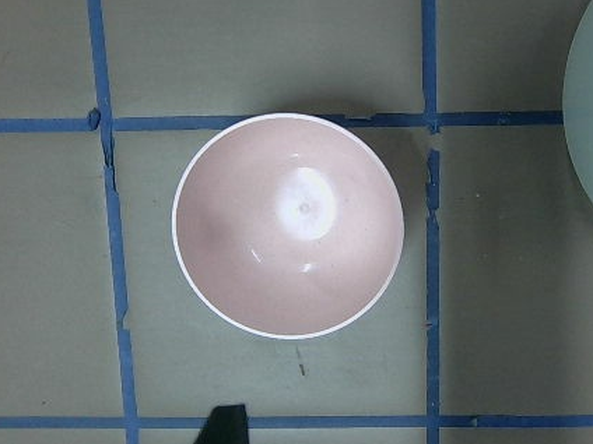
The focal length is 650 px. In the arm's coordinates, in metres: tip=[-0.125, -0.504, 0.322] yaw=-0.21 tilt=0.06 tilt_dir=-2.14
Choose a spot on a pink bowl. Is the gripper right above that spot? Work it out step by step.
Pink bowl: at (290, 214)
Spot straight below the gripper: (416, 197)
Error right in the image ≈ -0.093 m
Error up in the image ≈ -0.011 m
Image right, in the arm's axes = (cos(yaw), sin(yaw)) = (cos(-0.21), sin(-0.21)) = (0.978, -0.208)
Image up, in the arm's axes = (-sin(yaw), cos(yaw)) = (0.208, 0.978)
Move = error right * image right + error up * image up = -0.093 * (0.978, -0.208) + (-0.011) * (0.208, 0.978) = (-0.093, 0.009) m
Target = tip + move = (-0.125, -0.504) + (-0.093, 0.009) = (-0.218, -0.495) m
Length of the move = sqrt((-0.093)^2 + 0.009^2) = 0.093 m
Lined up (within 0.02 m)? 0.093 >= 0.02, so no
